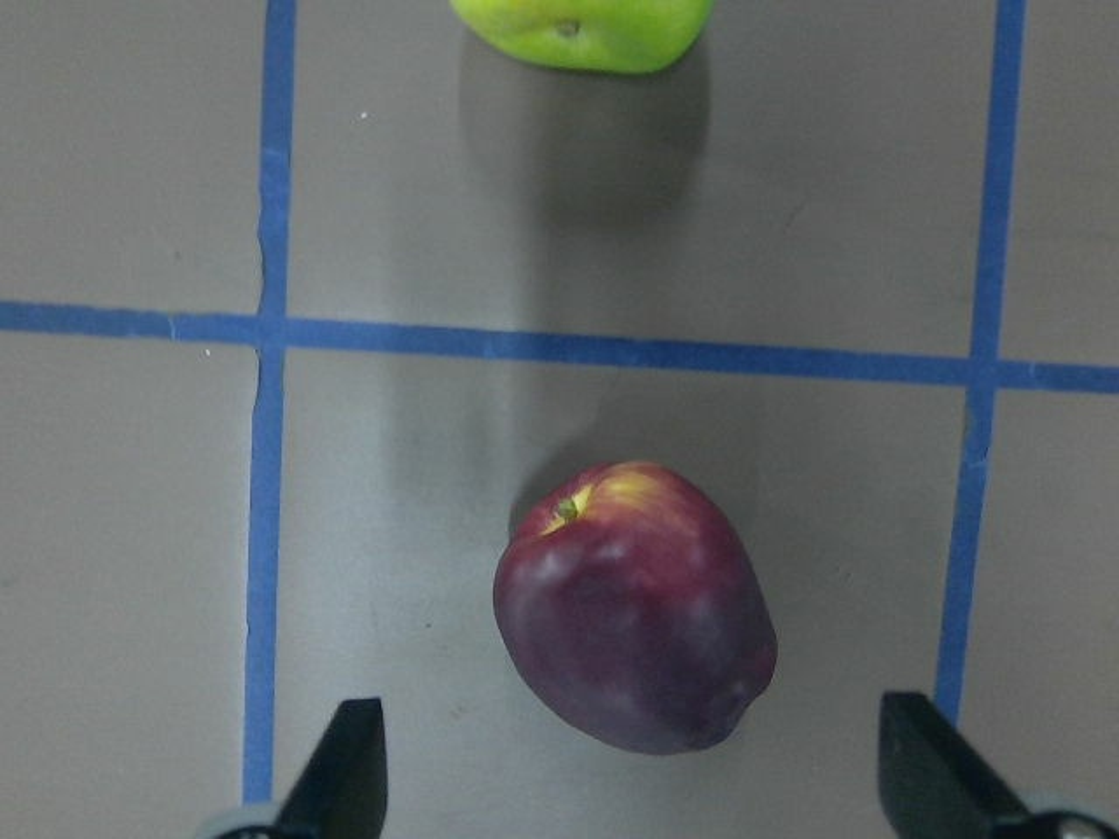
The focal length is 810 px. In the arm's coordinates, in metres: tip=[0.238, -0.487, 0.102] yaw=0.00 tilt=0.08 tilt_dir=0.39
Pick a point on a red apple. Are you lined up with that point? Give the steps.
Red apple: pixel (632, 610)
Spot straight below the gripper: (597, 618)
Error right in the image ≈ 0.009 m
Error up in the image ≈ 0.002 m
Image right, in the arm's axes = (cos(yaw), sin(yaw)) = (cos(0.00), sin(0.00)) = (1.000, 0.000)
Image up, in the arm's axes = (-sin(yaw), cos(yaw)) = (0.000, 1.000)
Move = error right · image right + error up · image up = 0.009 · (1.000, 0.000) + 0.002 · (0.000, 1.000) = (0.009, 0.002) m
Goal = tip + move = (0.238, -0.487) + (0.009, 0.002) = (0.247, -0.485) m
Length of the move = √(0.009² + 0.002²) = 0.009 m
Lined up (within 0.02 m)? 0.009 < 0.02, so yes
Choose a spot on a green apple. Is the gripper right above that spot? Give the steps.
Green apple: pixel (607, 35)
Spot straight below the gripper: (597, 618)
Error right in the image ≈ 0.007 m
Error up in the image ≈ 0.158 m
Image right, in the arm's axes = (cos(yaw), sin(yaw)) = (cos(0.00), sin(0.00)) = (1.000, 0.000)
Image up, in the arm's axes = (-sin(yaw), cos(yaw)) = (0.000, 1.000)
Move = error right · image right + error up · image up = 0.007 · (1.000, 0.000) + 0.158 · (0.000, 1.000) = (0.007, 0.158) m
Goal = tip + move = (0.238, -0.487) + (0.007, 0.158) = (0.245, -0.329) m
Length of the move = √(0.007² + 0.158²) = 0.158 m
Lined up (within 0.02 m)? 0.158 ≥ 0.02, so no
